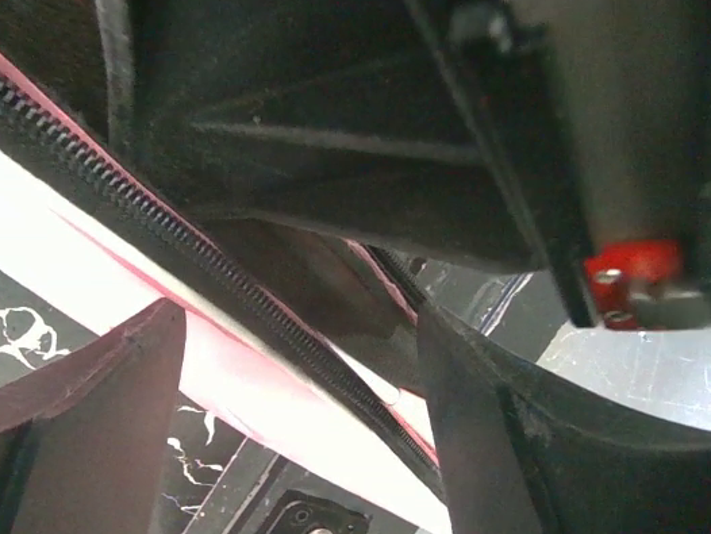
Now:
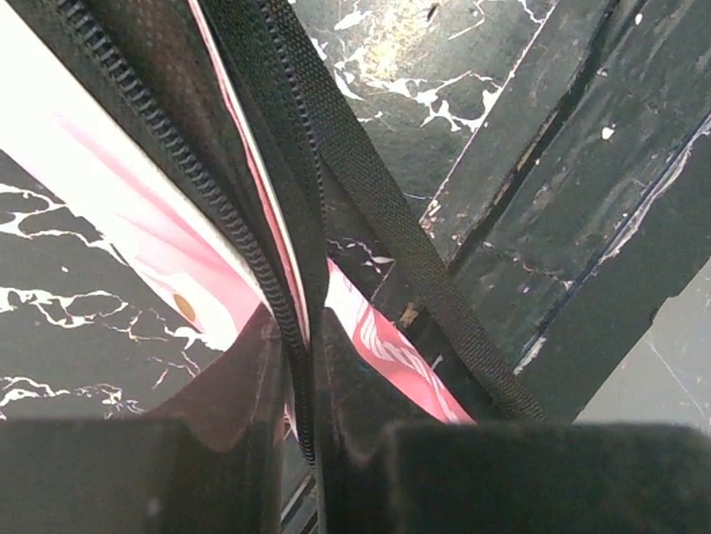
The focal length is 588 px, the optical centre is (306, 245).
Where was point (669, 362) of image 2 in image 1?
hidden
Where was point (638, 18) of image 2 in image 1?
hidden
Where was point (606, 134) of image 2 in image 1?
hidden
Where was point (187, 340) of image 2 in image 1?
hidden
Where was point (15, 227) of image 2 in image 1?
out of view
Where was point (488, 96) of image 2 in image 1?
hidden
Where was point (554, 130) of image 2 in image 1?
hidden
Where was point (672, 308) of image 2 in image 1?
hidden
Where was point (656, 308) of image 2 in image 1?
hidden
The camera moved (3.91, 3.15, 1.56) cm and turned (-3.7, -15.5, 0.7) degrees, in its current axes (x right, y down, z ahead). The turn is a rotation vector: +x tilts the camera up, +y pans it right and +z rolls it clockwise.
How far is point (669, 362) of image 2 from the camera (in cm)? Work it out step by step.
Same point in image 1: hidden, so can't triangulate
Depth ≈ 34.4 cm
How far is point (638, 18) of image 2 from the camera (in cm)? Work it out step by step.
Same point in image 1: hidden, so can't triangulate
Depth ≈ 26.6 cm
